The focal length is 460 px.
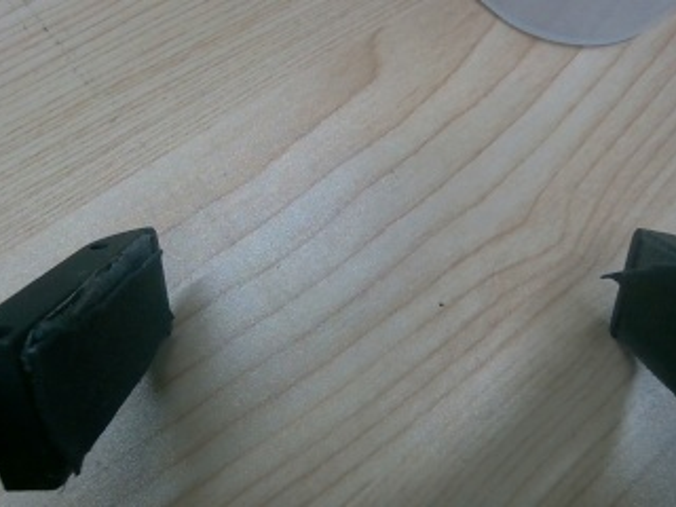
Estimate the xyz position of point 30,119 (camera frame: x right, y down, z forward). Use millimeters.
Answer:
(-79, -34, 120)

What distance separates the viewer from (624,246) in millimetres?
101

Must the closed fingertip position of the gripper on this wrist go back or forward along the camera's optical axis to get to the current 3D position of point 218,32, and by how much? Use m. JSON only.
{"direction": "forward", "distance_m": 0.019}

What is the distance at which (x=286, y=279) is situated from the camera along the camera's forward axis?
0.330 ft

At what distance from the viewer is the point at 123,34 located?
130 mm

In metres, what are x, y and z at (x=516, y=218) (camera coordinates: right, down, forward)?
(0.041, -0.008, 0.104)

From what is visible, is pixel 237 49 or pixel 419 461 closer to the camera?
pixel 419 461

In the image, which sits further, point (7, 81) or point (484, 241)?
point (7, 81)

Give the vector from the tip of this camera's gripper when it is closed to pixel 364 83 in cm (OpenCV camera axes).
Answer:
(-0.7, -4.7, 1.0)

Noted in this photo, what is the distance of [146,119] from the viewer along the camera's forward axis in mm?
119

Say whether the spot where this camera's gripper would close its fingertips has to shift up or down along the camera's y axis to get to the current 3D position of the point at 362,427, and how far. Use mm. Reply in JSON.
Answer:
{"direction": "down", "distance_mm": 32}

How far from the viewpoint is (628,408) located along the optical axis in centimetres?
8.8

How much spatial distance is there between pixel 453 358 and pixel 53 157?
0.349 ft

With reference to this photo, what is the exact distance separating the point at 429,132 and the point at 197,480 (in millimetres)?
92

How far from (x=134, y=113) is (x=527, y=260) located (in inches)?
4.08

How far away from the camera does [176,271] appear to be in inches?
4.04

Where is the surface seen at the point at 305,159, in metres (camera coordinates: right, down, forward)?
(-0.008, -0.023, 0.113)

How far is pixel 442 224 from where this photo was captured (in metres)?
0.104

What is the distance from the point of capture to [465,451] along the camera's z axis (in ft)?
0.282

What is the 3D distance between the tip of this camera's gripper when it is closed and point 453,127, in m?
0.037

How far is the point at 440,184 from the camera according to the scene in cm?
10.9

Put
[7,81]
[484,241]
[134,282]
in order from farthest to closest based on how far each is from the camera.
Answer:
1. [7,81]
2. [484,241]
3. [134,282]

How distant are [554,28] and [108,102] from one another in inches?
4.85

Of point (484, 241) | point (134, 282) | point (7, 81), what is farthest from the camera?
point (7, 81)

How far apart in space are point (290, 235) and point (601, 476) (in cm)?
7.8

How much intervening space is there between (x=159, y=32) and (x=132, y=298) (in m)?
0.090

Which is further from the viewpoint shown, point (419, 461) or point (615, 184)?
point (615, 184)
